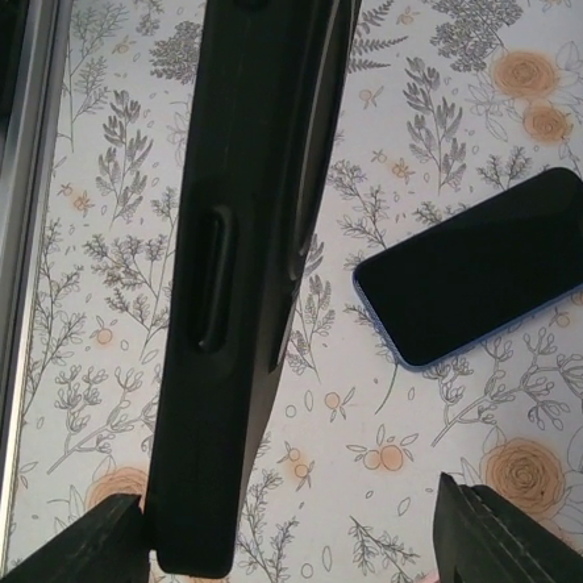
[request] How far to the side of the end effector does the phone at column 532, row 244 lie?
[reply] Right: 12.7 centimeters.
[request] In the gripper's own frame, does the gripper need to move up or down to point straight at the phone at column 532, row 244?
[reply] Down.
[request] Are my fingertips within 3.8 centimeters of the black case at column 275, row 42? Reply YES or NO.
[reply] NO.
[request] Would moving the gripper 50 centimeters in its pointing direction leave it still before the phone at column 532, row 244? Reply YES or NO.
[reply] NO.
